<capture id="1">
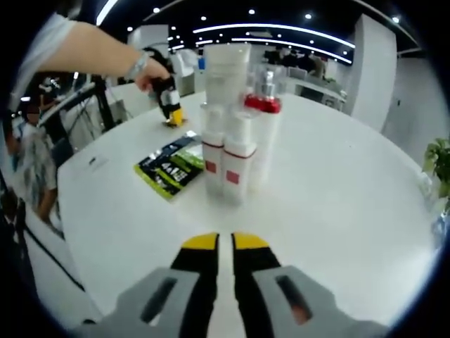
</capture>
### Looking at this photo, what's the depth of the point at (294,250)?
14.4 cm.

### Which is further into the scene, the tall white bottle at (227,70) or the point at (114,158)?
The point at (114,158).

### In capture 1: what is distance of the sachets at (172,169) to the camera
24.2 cm.

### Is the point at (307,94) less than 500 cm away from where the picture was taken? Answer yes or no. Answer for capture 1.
Yes.

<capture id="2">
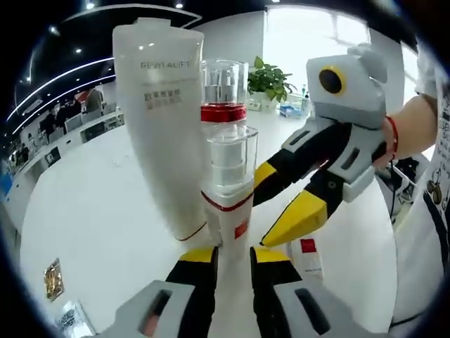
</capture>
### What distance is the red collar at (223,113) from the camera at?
10.0 cm.

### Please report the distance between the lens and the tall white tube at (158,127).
6.7 cm.

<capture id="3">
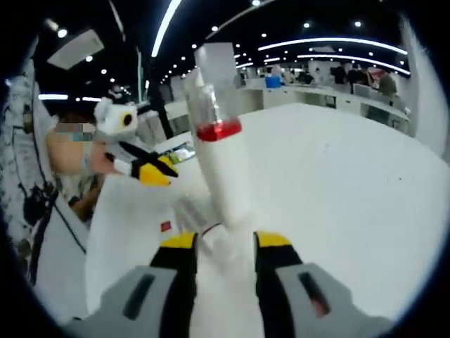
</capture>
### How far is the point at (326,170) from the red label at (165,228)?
31.8 cm.

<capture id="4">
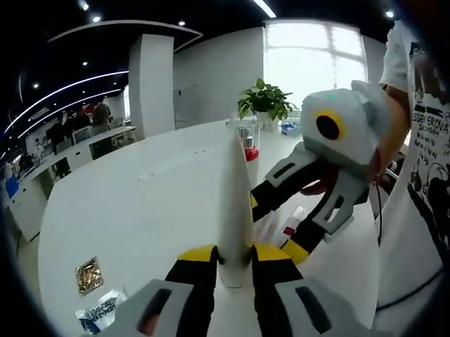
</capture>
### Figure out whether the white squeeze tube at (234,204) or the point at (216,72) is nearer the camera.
The white squeeze tube at (234,204).

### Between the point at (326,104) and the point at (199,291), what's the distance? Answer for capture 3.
325.0 cm.

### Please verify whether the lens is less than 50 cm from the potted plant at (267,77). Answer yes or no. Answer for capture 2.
No.

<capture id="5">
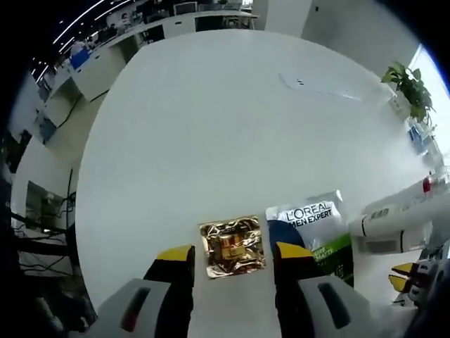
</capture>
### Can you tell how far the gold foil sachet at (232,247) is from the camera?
14.5 cm.

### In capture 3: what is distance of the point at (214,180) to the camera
14.3 cm.

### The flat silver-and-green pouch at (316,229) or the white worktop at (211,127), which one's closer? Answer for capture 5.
The flat silver-and-green pouch.

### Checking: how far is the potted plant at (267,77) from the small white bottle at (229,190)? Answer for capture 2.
92.3 cm.

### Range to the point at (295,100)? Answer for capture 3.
209.2 cm.

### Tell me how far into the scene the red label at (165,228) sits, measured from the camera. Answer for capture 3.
20.1 cm.

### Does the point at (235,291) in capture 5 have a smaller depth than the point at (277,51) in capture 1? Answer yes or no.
Yes.

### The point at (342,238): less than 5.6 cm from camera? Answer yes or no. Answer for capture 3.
No.

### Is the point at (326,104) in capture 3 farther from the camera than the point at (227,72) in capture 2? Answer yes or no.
Yes.

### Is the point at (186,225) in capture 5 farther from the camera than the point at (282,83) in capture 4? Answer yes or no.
No.

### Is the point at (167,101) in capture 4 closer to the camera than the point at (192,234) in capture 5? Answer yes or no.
No.

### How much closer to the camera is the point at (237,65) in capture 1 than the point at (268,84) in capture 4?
78.5 cm.

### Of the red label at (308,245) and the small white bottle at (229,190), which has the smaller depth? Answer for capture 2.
The small white bottle.

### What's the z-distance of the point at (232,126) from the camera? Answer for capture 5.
20.1 cm.

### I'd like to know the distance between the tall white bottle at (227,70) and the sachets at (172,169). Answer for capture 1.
17.8 cm.

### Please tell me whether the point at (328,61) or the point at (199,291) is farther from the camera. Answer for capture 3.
The point at (328,61).

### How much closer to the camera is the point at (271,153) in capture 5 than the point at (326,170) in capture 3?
6.9 cm.

